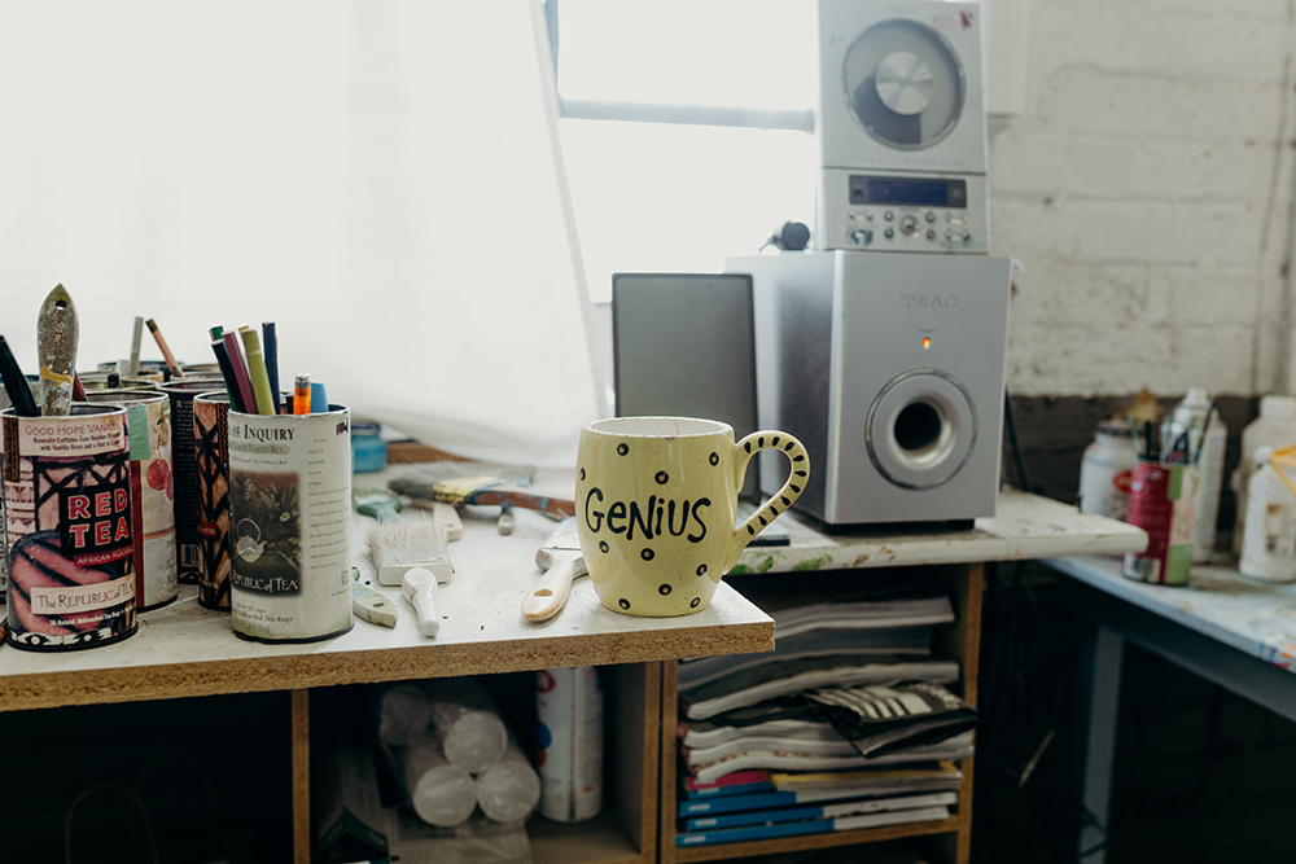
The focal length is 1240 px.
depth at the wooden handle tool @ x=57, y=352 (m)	0.603
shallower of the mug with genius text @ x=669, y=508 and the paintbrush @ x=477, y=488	mug with genius text
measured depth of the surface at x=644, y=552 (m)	0.638
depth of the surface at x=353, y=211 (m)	0.985
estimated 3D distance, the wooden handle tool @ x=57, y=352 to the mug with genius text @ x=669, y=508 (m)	0.310
